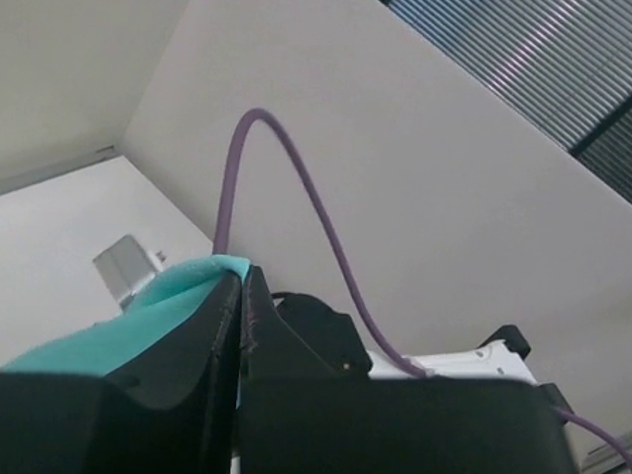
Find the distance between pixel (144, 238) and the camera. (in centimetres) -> around 99.3 centimetres
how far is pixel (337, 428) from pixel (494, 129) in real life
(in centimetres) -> around 85.3 centimetres
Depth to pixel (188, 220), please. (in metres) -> around 1.100 metres
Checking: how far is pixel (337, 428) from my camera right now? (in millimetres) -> around 33 millimetres
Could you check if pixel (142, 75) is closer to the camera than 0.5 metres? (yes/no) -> no
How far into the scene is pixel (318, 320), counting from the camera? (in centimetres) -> around 33.5 centimetres
